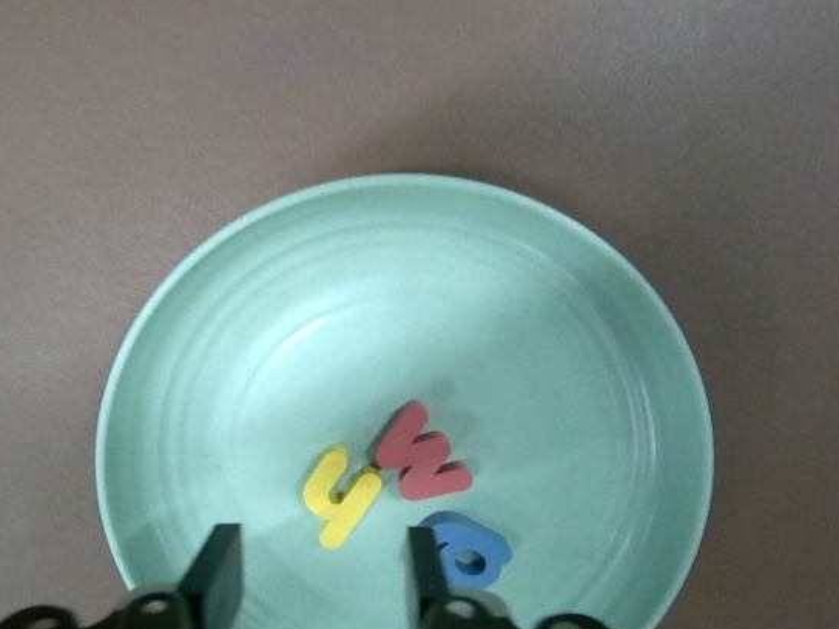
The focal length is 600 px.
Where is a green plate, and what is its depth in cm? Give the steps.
Position in the image: (249, 298)
Edges: (100, 513), (693, 362)
Span in the image = sqrt((693 - 100)^2 + (513 - 362)^2) = 612 px
Physical span: about 19.5 cm
Distance from the camera = focal length * physical span / span in the image = 600 * 19.5 / 612 = 19.1 cm
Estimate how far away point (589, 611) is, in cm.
21.5
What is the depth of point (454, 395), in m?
0.21
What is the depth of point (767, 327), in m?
0.20
